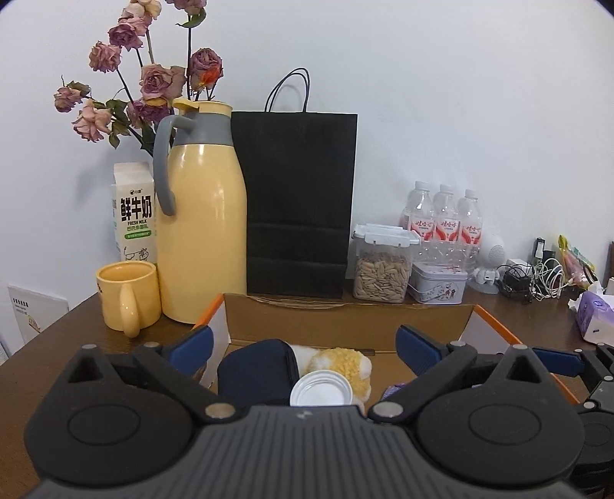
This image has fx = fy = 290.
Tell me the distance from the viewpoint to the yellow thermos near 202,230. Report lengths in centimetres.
approximately 35.4 centimetres
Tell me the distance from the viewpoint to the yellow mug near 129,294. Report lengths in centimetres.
approximately 30.5 centimetres
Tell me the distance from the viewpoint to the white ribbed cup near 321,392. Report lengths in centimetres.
approximately 17.1 centimetres
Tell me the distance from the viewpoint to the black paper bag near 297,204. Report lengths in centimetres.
approximately 48.6 centimetres
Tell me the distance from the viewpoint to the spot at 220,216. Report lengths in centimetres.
approximately 36.4 centimetres
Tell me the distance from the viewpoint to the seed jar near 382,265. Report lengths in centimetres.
approximately 48.6 centimetres
